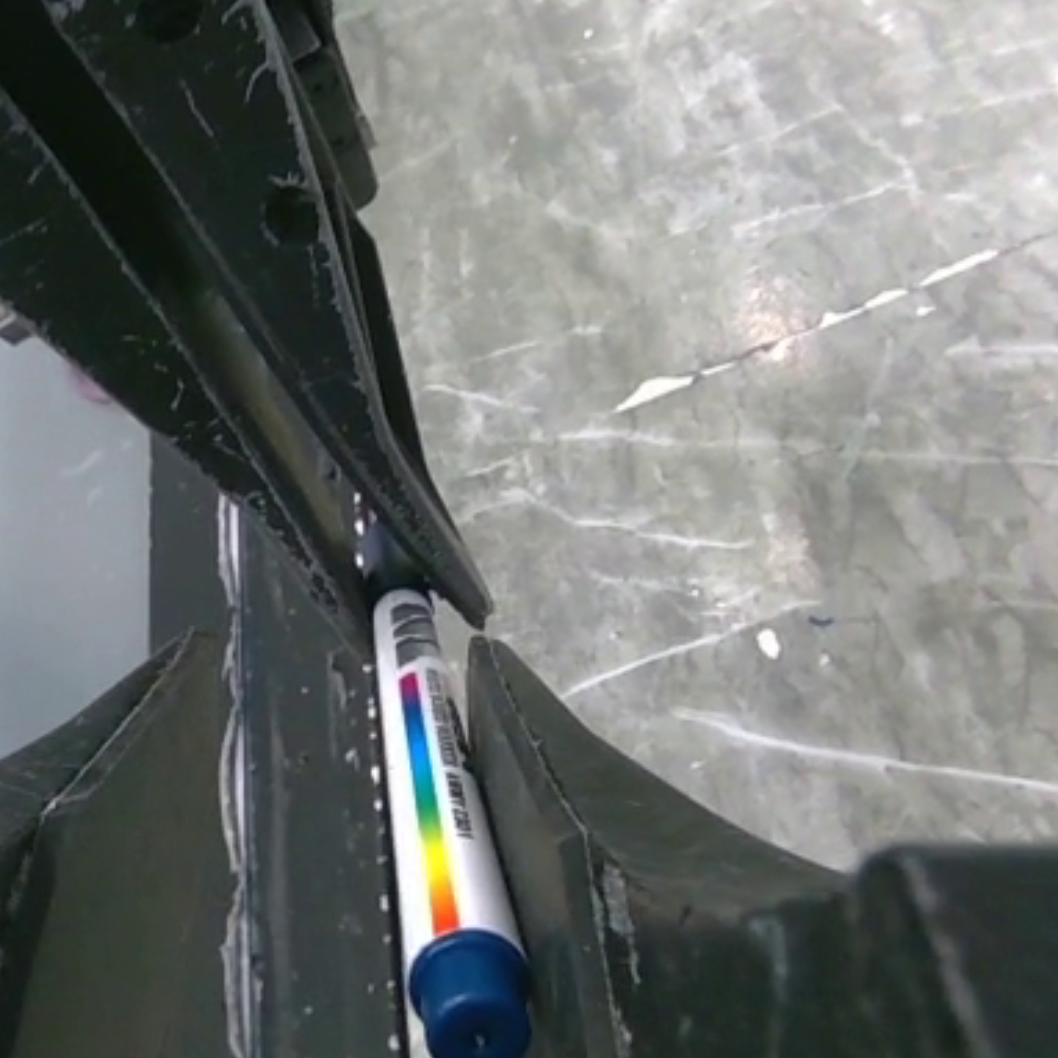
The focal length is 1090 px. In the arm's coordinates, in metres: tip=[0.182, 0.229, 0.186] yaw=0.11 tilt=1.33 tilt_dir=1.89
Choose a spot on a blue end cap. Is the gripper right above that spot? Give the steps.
Blue end cap: at (469, 979)
Spot straight below the gripper: (805, 801)
Offset right in the image ≈ 0.034 m (measured in the arm's xy plane; from this camera angle, the point appears left of the landing spot)
Offset up in the image ≈ -0.039 m
Image right, in the arm's axes = (cos(yaw), sin(yaw)) = (cos(0.11), sin(0.11)) = (0.994, 0.110)
Image up, in the arm's axes = (-sin(yaw), cos(yaw)) = (-0.110, 0.994)
Move = offset right * image right + offset up * image up = 0.034 * (0.994, 0.110) + (-0.039) * (-0.110, 0.994) = (0.038, -0.035) m
Target = tip + move = (0.182, 0.229) + (0.038, -0.035) = (0.220, 0.194) m
Distance to move = sqrt(0.038^2 + (-0.035)^2) = 0.052 m
Lined up (within 0.02 m)? 0.052 >= 0.02, so no
